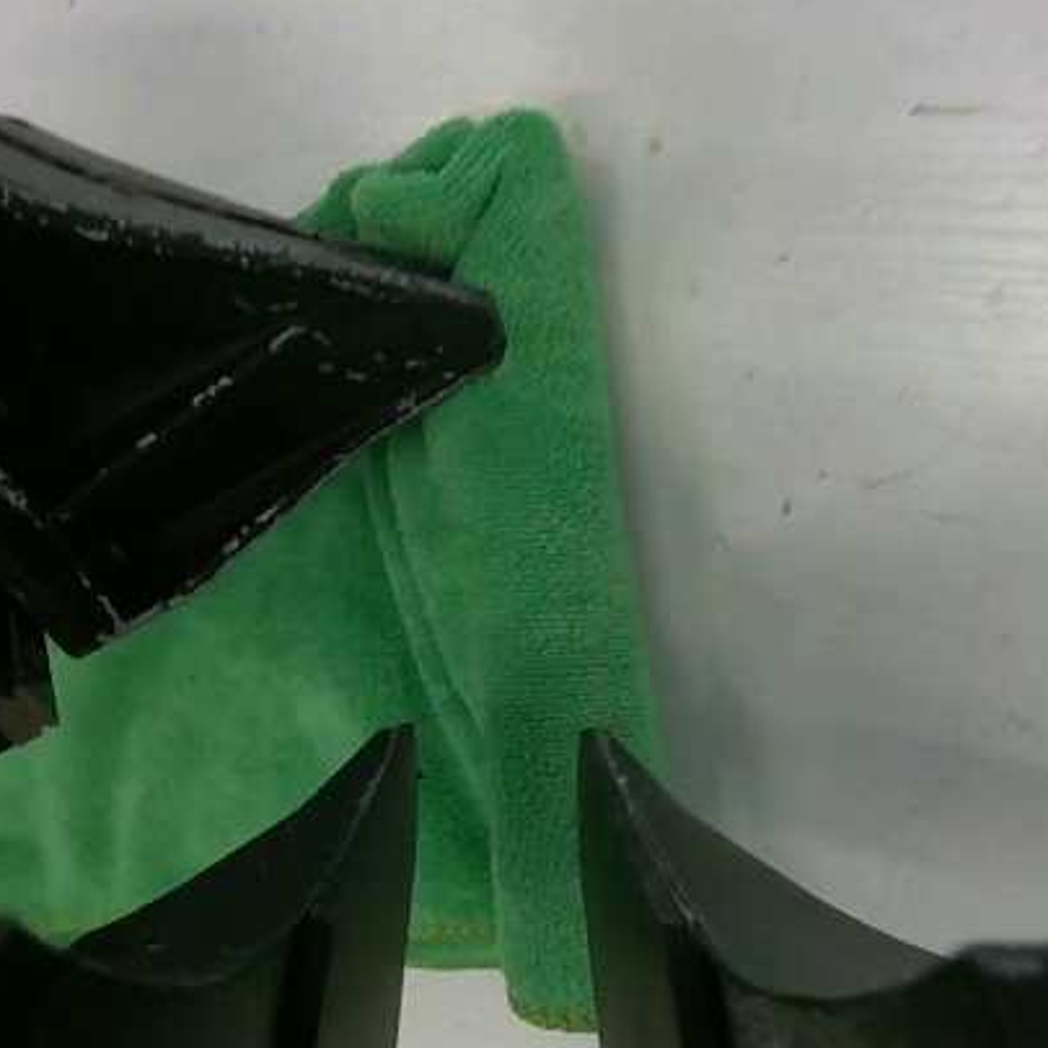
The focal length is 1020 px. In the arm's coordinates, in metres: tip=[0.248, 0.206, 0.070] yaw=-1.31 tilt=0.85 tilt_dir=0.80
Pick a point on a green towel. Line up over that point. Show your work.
Green towel: at (446, 588)
Going straight down, the gripper lands at: (602, 699)
Error right in the picture ≈ -0.030 m
Error up in the picture ≈ 0.018 m
Picture right, in the arm's axes = (cos(yaw), sin(yaw)) = (cos(-1.31), sin(-1.31)) = (0.258, -0.966)
Picture up, in the arm's axes = (-sin(yaw), cos(yaw)) = (0.966, 0.258)
Move = error right × picture right + error up × picture up = -0.030 × (0.258, -0.966) + 0.018 × (0.966, 0.258) = (0.010, 0.034) m
Goal = tip + move = (0.248, 0.206) + (0.010, 0.034) = (0.258, 0.240) m
Length of the move = √(0.010² + 0.034²) = 0.035 m
Already lined up (within 0.02 m)? 0.035 ≥ 0.02, so no
